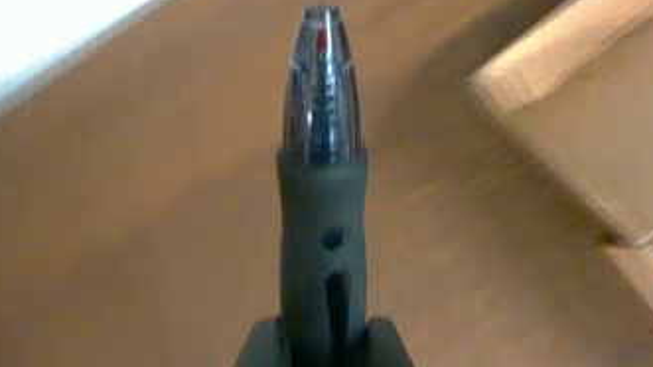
Prompt: Checking: how far is the surface at (300,178) from my camera right now?
Response: Roughly 3.1 in from the viewpoint.

Prompt: The surface at (586,257) is how far from the camera?
Response: Its depth is about 15.7 in.

Prompt: What's the depth of the surface at (480,6) in this frame?
Response: 16.9 in, roughly.

Prompt: Quick check: how far is the surface at (586,257) from the surface at (456,99)?
Response: It's about 5.1 in.

Prompt: how far the surface at (273,81) from the surface at (470,160)
Response: It's about 6.0 in.

